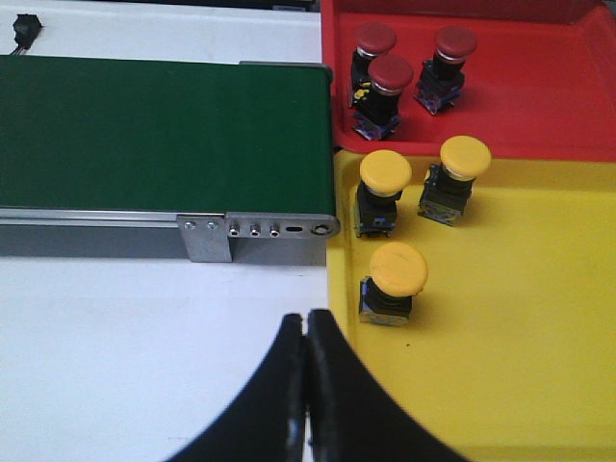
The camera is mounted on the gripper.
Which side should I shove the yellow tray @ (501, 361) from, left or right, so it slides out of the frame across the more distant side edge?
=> Right
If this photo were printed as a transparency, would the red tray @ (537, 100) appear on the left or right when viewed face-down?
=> Left
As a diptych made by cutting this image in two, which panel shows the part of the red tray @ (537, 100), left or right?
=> Right
